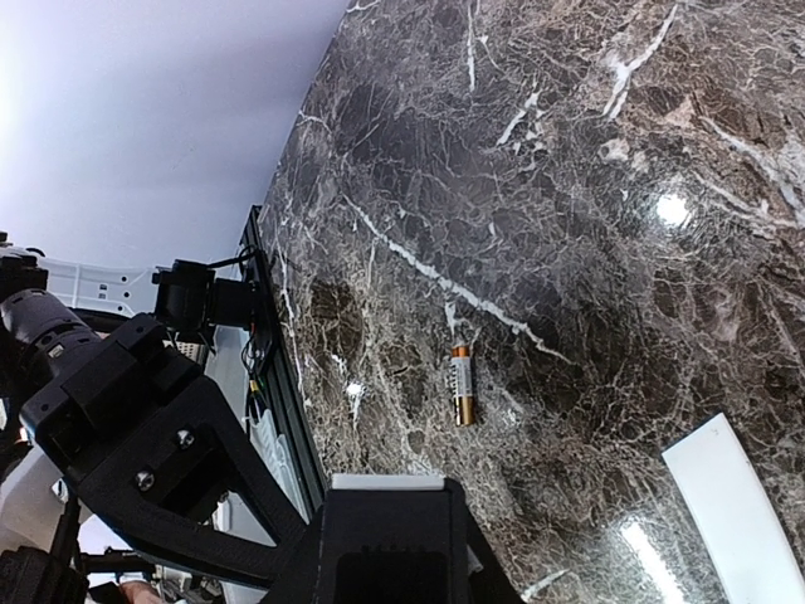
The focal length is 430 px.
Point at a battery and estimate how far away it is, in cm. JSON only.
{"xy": [462, 361], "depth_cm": 22.8}
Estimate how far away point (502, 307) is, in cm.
21.8
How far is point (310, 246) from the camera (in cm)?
45.0
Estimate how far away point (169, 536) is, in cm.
11.1
